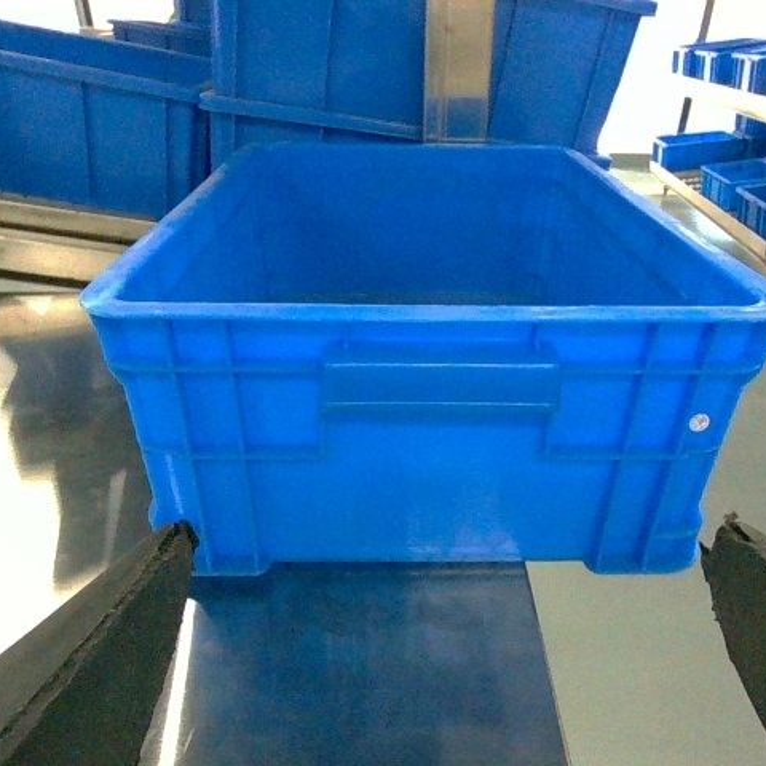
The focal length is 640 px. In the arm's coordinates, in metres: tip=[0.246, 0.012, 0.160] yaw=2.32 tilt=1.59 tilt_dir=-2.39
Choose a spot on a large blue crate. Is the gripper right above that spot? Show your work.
Large blue crate: at (442, 415)
Where the gripper would land: below the picture
Gap right in the picture ≈ 0.015 m
Gap up in the picture ≈ 0.191 m
Picture right, in the arm's axes = (cos(yaw), sin(yaw)) = (cos(2.32), sin(2.32)) = (-0.681, 0.732)
Picture up, in the arm's axes = (-sin(yaw), cos(yaw)) = (-0.732, -0.681)
Move = gap right × picture right + gap up × picture up = 0.015 × (-0.681, 0.732) + 0.191 × (-0.732, -0.681) = (-0.150, -0.119) m
New position = tip + move = (0.246, 0.012) + (-0.150, -0.119) = (0.096, -0.107) m
Length of the move = √((-0.150)² + (-0.119)²) = 0.191 m
Lined up (within 0.02 m)? 0.191 ≥ 0.02, so no
